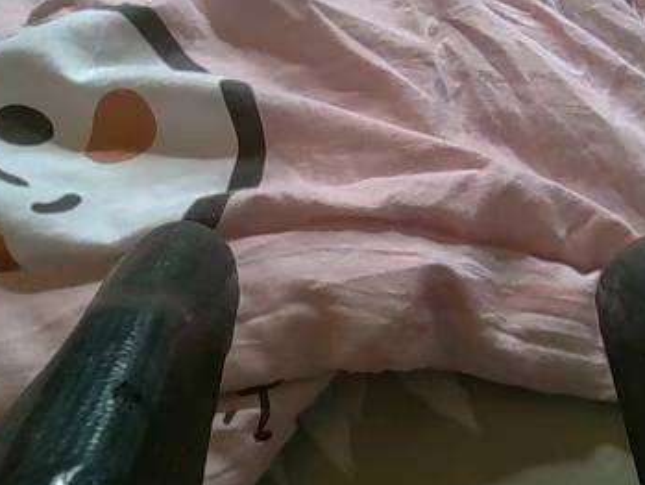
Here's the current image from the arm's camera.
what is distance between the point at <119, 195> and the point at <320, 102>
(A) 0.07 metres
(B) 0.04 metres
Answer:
A
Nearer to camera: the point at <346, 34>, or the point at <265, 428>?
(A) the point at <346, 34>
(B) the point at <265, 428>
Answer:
B
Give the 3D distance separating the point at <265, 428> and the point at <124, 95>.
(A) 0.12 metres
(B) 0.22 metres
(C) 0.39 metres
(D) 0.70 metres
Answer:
A
